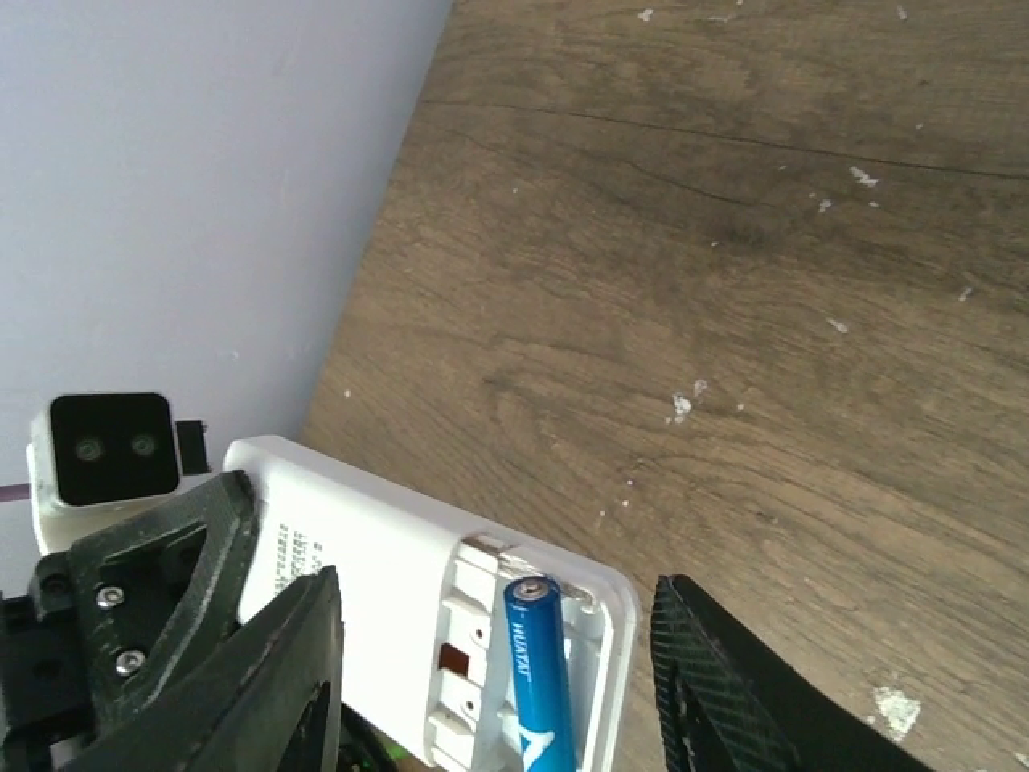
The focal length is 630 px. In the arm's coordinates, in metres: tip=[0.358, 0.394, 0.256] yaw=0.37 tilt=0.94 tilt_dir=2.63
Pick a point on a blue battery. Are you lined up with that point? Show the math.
Blue battery: at (534, 623)
Spot straight below the gripper: (602, 601)
Error right in the picture ≈ -0.006 m
Error up in the picture ≈ -0.003 m
Picture right, in the arm's axes = (cos(yaw), sin(yaw)) = (cos(0.37), sin(0.37)) = (0.932, 0.362)
Picture up, in the arm's axes = (-sin(yaw), cos(yaw)) = (-0.362, 0.932)
Move = error right × picture right + error up × picture up = -0.006 × (0.932, 0.362) + (-0.003) × (-0.362, 0.932) = (-0.005, -0.005) m
Target = tip + move = (0.358, 0.394) + (-0.005, -0.005) = (0.353, 0.389) m
Length of the move = √((-0.005)² + (-0.005)²) = 0.007 m
Lined up (within 0.02 m)? 0.007 < 0.02, so yes
